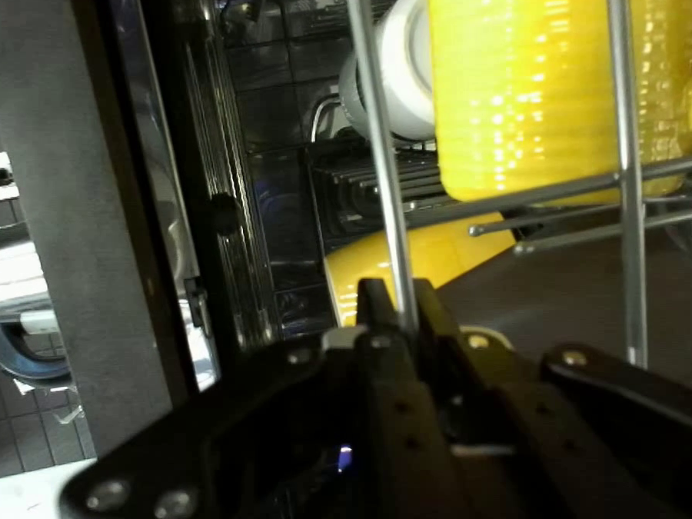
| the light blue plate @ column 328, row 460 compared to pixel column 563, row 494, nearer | Can't see any light blue plate. |
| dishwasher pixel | column 284, row 131 |
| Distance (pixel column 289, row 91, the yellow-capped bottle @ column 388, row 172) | No yellow-capped bottle in this image. |
